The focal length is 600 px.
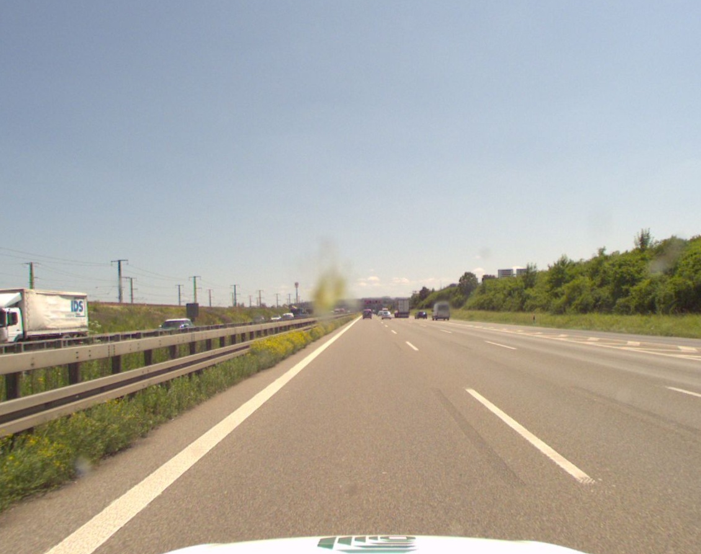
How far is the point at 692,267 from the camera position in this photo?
39281 millimetres

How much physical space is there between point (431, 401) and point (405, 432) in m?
2.52

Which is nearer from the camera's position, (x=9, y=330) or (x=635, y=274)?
(x=9, y=330)

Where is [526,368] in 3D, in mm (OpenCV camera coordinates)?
(4392, 2252, 14808)

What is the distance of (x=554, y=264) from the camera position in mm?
71593

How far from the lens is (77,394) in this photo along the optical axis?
6.97 metres

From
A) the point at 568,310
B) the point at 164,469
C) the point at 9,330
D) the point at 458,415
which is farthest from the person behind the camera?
the point at 568,310

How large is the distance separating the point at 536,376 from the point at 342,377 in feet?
13.9

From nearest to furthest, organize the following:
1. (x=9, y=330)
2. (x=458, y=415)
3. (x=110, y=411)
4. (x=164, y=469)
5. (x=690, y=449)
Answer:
(x=164, y=469) < (x=690, y=449) < (x=110, y=411) < (x=458, y=415) < (x=9, y=330)

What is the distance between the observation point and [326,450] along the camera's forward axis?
6360 millimetres

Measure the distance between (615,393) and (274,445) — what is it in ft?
20.8

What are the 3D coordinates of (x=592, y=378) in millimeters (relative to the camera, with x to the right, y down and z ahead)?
(5069, 2102, 12387)

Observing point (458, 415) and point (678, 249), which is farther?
point (678, 249)

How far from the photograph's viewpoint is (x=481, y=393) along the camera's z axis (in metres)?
10.5

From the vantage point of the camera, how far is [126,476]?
5441 millimetres

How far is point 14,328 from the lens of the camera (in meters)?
32.1

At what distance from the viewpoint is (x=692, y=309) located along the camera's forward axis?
40914mm

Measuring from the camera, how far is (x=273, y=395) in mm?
10705

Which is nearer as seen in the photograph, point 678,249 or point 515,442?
point 515,442

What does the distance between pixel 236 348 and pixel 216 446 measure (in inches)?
349

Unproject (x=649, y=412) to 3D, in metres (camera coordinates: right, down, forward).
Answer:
(4.20, 1.88, 8.31)

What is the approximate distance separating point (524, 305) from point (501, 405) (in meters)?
71.1

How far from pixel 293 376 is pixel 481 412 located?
20.0 feet
